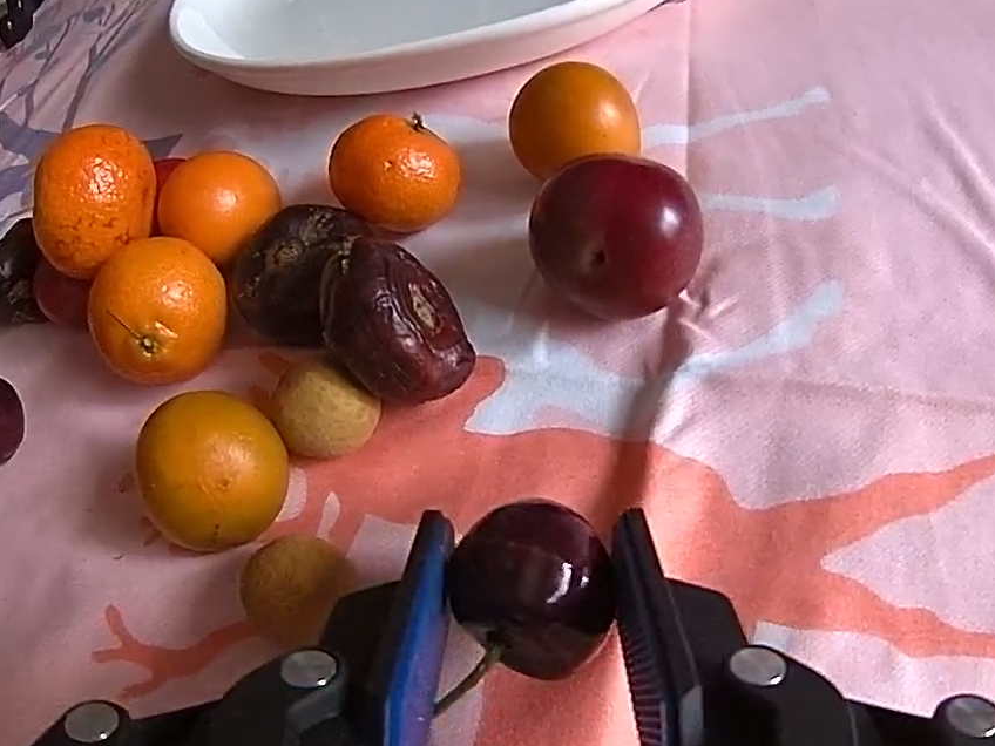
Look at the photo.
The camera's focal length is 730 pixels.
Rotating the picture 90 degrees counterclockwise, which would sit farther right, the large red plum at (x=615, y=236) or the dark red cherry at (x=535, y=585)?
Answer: the dark red cherry
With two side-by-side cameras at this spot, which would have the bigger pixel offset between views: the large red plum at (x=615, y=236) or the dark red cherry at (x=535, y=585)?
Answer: the dark red cherry
